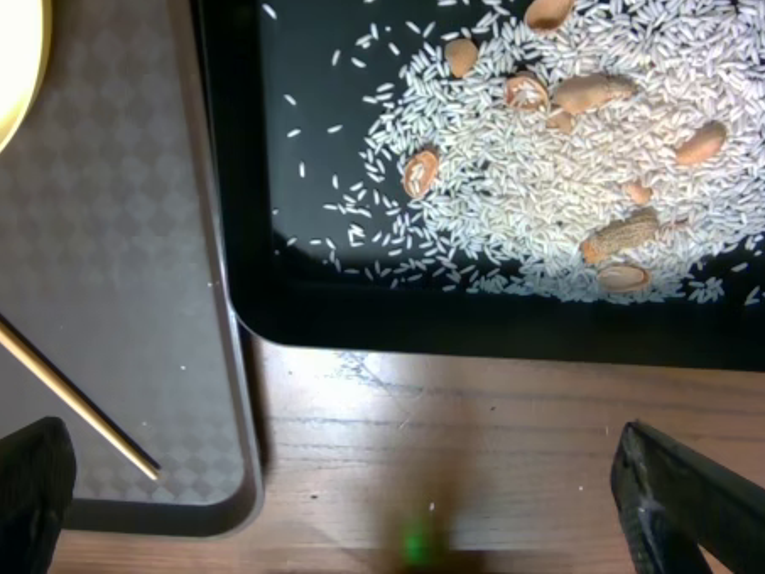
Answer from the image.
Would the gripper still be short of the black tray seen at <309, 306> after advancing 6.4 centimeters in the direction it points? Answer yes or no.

Yes

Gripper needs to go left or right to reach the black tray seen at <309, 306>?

Left

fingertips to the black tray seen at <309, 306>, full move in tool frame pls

Left: 1.3 centimeters / down: 5.2 centimeters / forward: 15.4 centimeters

